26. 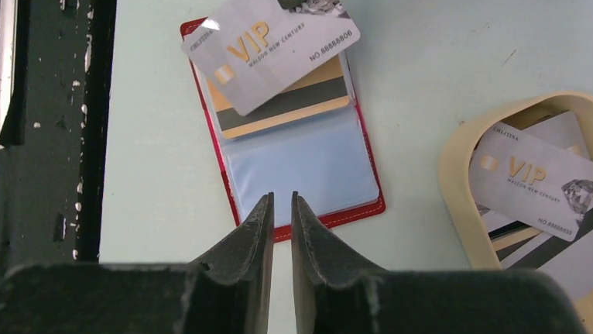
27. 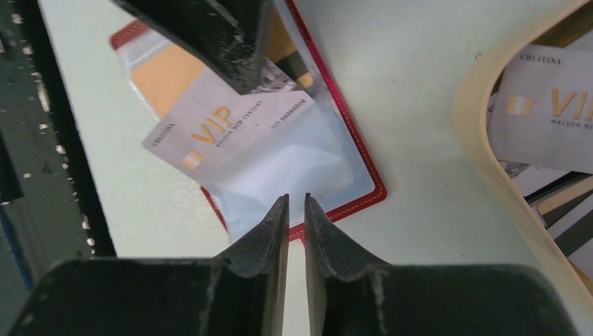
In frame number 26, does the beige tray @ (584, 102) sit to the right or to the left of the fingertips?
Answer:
Right.
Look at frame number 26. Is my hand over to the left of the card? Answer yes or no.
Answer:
Yes.
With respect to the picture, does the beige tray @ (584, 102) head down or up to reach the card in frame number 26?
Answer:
Down.
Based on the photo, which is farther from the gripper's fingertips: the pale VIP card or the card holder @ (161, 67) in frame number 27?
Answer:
The pale VIP card.
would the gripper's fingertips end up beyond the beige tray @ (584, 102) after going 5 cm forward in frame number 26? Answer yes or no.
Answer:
No.
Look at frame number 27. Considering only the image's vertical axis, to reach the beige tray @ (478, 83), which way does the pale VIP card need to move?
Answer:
Up.
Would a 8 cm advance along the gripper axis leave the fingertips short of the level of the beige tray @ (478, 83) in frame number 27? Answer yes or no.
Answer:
No.
